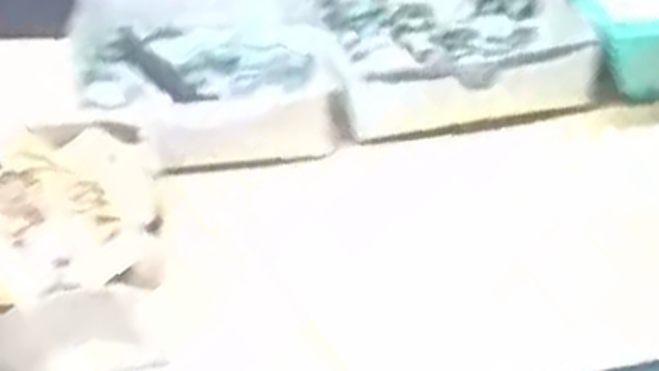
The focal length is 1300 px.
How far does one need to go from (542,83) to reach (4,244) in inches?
11.03

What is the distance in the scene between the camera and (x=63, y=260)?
53.8cm

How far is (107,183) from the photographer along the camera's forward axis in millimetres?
598

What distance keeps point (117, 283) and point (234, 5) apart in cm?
24.8

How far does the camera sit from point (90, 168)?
0.598 m

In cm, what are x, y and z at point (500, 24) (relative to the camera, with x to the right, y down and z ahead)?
(9.6, -9.1, 73.1)

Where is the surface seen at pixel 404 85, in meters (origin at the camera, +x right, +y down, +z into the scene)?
(0.037, -0.050, 0.649)

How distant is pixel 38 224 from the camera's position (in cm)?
54.8

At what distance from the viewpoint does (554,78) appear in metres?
0.660

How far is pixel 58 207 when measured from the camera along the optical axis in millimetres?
558

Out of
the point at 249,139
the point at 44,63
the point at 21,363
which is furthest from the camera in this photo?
the point at 44,63

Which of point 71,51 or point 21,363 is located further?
point 71,51

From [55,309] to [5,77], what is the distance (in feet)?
0.721

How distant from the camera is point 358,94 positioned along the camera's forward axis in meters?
0.648

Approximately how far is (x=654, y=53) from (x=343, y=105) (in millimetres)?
160

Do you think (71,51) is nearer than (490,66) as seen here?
No

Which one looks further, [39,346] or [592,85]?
[592,85]

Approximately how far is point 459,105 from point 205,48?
0.158 m

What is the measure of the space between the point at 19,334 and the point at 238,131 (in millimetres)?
171

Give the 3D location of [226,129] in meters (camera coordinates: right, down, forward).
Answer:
(-0.050, -0.027, 0.643)

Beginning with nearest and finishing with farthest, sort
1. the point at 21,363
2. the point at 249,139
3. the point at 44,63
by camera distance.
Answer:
the point at 21,363
the point at 249,139
the point at 44,63

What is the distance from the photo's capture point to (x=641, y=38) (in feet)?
2.125

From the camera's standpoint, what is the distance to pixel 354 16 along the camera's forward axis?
0.740 m
